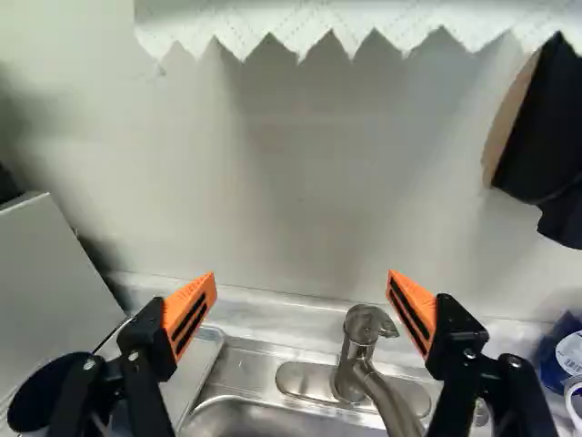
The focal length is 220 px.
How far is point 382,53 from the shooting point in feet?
0.746

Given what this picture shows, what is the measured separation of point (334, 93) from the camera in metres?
0.254

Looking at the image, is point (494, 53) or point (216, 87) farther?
point (216, 87)

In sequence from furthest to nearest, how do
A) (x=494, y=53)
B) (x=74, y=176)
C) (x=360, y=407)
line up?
(x=74, y=176)
(x=360, y=407)
(x=494, y=53)

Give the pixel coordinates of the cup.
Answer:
(38,392)

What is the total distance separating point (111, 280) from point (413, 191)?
0.638 meters

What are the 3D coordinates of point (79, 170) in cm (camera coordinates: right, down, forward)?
(-38.9, -10.1, 37.7)

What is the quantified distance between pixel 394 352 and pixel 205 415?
353 millimetres

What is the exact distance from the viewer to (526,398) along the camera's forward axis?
83 millimetres

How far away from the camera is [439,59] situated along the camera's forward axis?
8.72 inches

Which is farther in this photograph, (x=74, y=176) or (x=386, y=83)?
(x=74, y=176)

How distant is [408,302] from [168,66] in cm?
36.9

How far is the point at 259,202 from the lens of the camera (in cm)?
34.7

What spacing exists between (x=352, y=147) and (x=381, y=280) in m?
0.236

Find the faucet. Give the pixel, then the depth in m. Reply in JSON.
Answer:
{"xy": [360, 351], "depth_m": 0.290}

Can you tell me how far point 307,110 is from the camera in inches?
10.58

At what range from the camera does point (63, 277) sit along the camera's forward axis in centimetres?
34.0

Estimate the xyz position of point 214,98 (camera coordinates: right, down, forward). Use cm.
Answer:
(-11.0, -16.7, 28.0)

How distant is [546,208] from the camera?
210 mm
